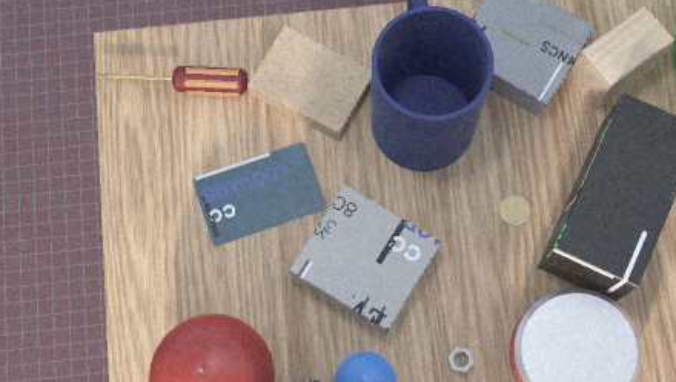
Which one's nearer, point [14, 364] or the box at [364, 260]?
Of point [14, 364] and the box at [364, 260], nearest the camera position is the box at [364, 260].

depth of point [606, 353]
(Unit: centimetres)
The depth at point [606, 353] is 64.9 cm.

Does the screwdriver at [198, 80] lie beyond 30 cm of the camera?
yes

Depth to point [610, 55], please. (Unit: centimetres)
Relative to the camera, point [610, 55] sits at a depth of 68.6 cm.

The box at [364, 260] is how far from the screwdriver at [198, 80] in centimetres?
The actual distance between the screwdriver at [198, 80] and the box at [364, 260] is close to 18.1 cm.

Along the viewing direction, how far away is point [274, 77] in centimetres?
The depth of point [274, 77] is 72.1 cm.

